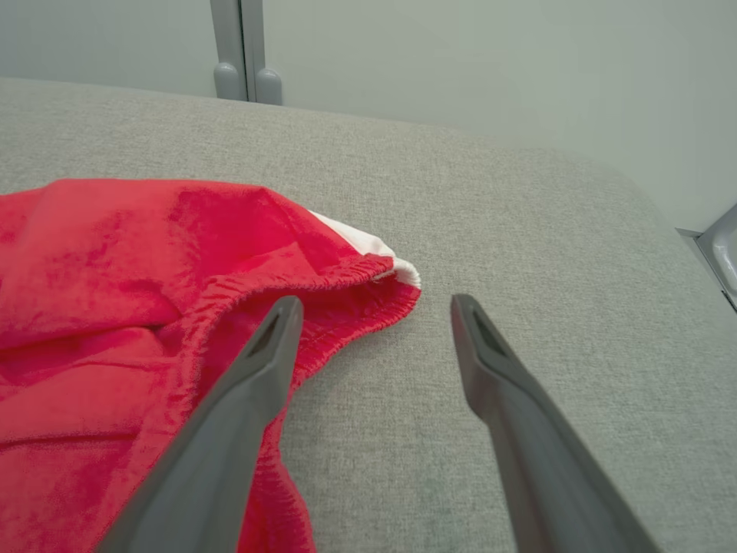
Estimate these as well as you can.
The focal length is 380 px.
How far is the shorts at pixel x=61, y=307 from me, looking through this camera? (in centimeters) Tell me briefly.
Seen from the camera, the shorts at pixel x=61, y=307 lies at a depth of 13 cm.

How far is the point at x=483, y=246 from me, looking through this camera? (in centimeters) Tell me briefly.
Seen from the camera, the point at x=483, y=246 lies at a depth of 24 cm.

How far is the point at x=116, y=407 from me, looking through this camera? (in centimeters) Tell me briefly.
Seen from the camera, the point at x=116, y=407 lies at a depth of 12 cm.

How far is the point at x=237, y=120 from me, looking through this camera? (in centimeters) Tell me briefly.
Seen from the camera, the point at x=237, y=120 lies at a depth of 29 cm.

